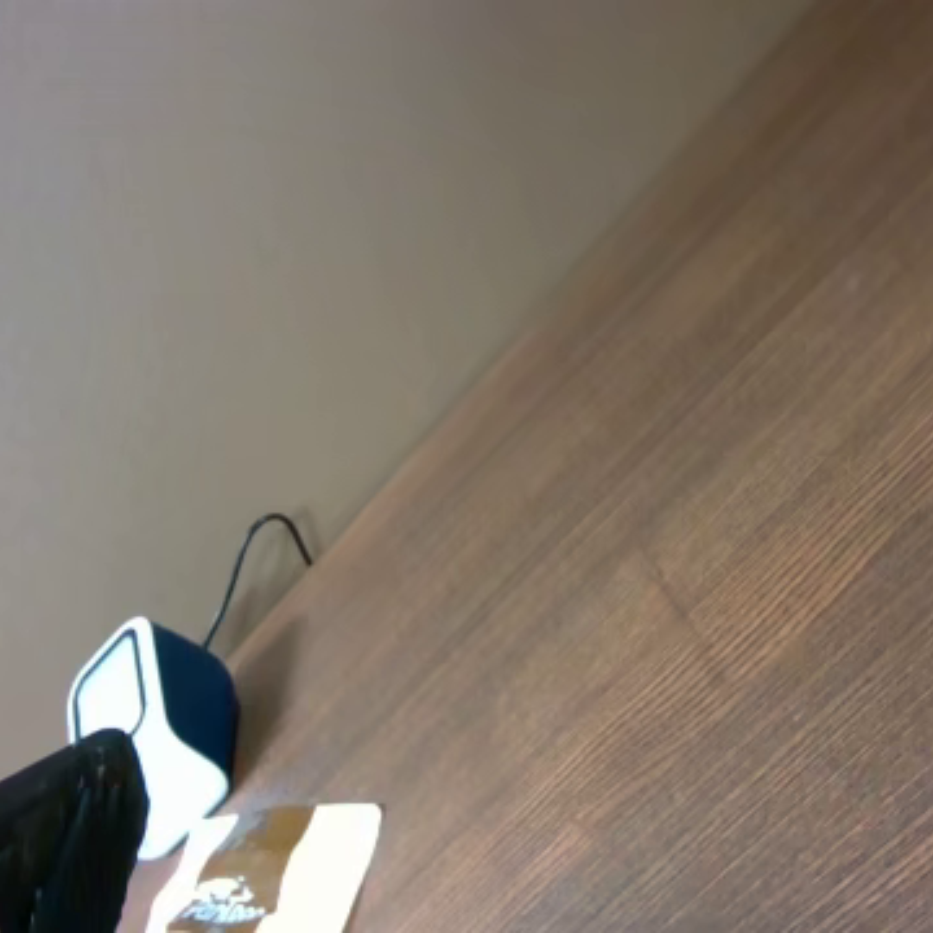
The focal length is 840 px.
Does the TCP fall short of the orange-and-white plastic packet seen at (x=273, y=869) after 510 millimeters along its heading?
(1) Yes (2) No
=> (2) No
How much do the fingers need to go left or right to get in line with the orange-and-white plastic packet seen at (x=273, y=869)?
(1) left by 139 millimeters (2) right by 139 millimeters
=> (1) left by 139 millimeters
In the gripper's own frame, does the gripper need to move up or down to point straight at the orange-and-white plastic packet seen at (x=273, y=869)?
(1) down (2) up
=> (1) down
